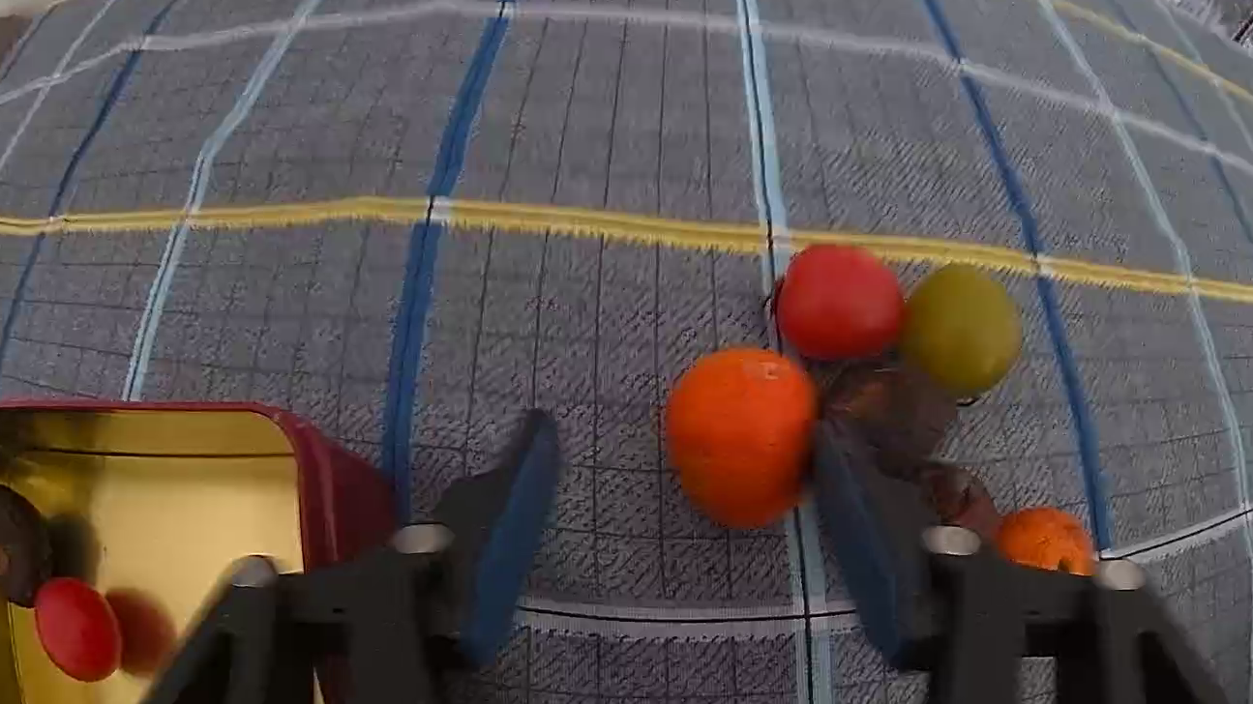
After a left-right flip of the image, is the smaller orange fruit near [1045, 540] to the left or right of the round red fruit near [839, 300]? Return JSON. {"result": "left"}
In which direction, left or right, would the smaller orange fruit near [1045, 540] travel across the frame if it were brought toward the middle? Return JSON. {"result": "left"}
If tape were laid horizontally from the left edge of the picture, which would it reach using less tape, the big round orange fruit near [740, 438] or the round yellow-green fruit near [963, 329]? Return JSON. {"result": "the big round orange fruit"}
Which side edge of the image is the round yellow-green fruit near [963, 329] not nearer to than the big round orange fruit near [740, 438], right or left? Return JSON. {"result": "left"}
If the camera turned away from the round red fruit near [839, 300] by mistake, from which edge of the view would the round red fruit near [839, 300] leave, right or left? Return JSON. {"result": "right"}
